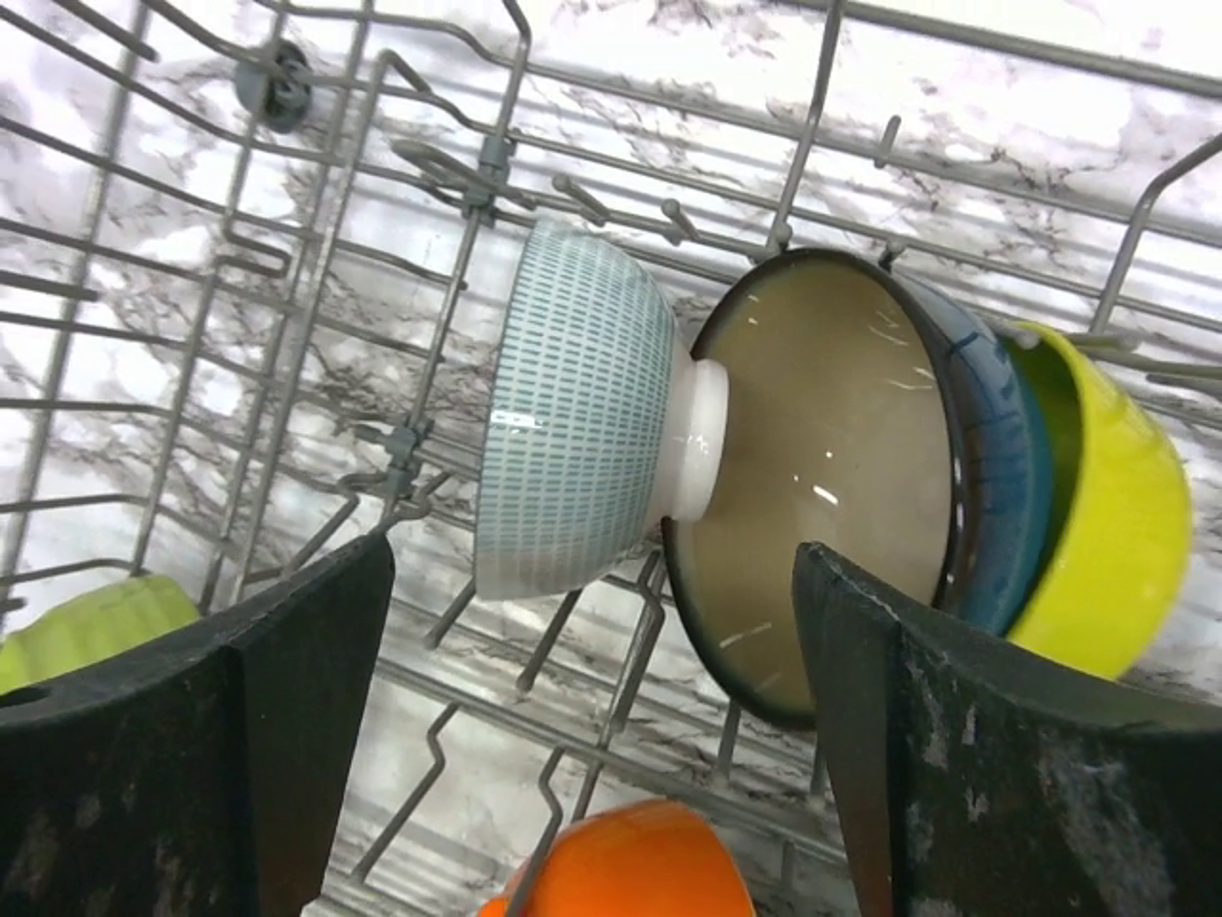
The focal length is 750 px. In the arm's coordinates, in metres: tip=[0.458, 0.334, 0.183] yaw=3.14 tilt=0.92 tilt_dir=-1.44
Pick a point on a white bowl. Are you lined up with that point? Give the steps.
White bowl: pixel (604, 438)
Spot straight below the gripper: (632, 545)
Error right in the picture ≈ -0.002 m
Error up in the picture ≈ 0.027 m
Picture right, in the arm's axes = (cos(yaw), sin(yaw)) = (cos(3.14), sin(3.14)) = (-1.000, 0.002)
Picture up, in the arm's axes = (-sin(yaw), cos(yaw)) = (-0.002, -1.000)
Move = error right * picture right + error up * picture up = -0.002 * (-1.000, 0.002) + 0.027 * (-0.002, -1.000) = (0.002, -0.027) m
Goal = tip + move = (0.458, 0.334) + (0.002, -0.027) = (0.460, 0.307) m
Length of the move = sqrt(0.002^2 + (-0.027)^2) = 0.027 m
Lined up (within 0.02 m)? 0.027 >= 0.02, so no
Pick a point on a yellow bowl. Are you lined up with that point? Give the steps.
Yellow bowl: pixel (1117, 549)
Spot straight below the gripper: (632, 545)
Error right in the picture ≈ 0.111 m
Error up in the picture ≈ -0.001 m
Picture right, in the arm's axes = (cos(yaw), sin(yaw)) = (cos(3.14), sin(3.14)) = (-1.000, 0.002)
Picture up, in the arm's axes = (-sin(yaw), cos(yaw)) = (-0.002, -1.000)
Move = error right * picture right + error up * picture up = 0.111 * (-1.000, 0.002) + (-0.001) * (-0.002, -1.000) = (-0.111, 0.001) m
Goal = tip + move = (0.458, 0.334) + (-0.111, 0.001) = (0.347, 0.335) m
Length of the move = sqrt((-0.111)^2 + 0.001^2) = 0.111 m
Lined up (within 0.02 m)? 0.111 >= 0.02, so no
